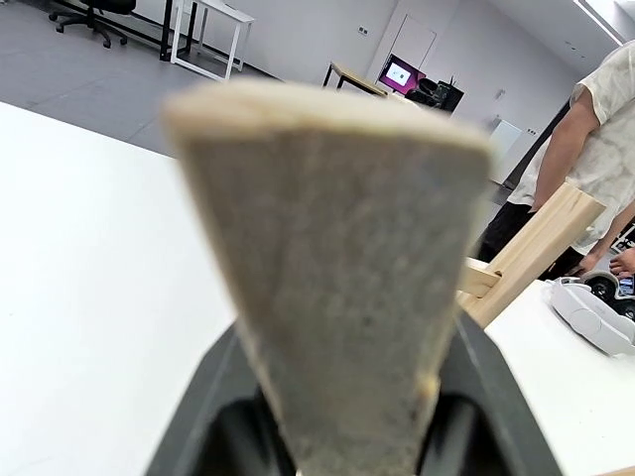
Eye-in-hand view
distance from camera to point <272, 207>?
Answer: About 1.7 inches.
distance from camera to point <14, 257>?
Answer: About 10.3 inches.
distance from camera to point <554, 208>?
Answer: About 9.9 inches.
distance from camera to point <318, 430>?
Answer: About 2.4 inches.
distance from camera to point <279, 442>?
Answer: About 2.4 inches.
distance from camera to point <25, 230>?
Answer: About 11.3 inches.
